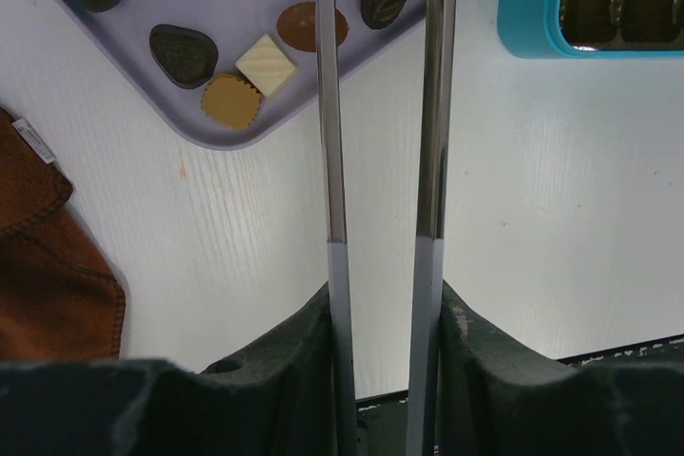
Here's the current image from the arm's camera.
The white tag lies ahead of the gripper tips, along the gripper axis, by 0.10 meters.
To line the gripper up with the white tag, it needs to move 0.19 meters left.
The separation between the fingertips and the reddish-brown cloth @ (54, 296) measures 0.21 meters.
To be in line with the chocolate @ (182, 47), the fingertips should slide 0.10 meters left.
Along the gripper's pointing direction, the chocolate @ (182, 47) lies ahead of the fingertips by 0.12 meters.
Centering the tool tip on the lilac tray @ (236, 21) calls for a sideways translation of 0.08 meters left.
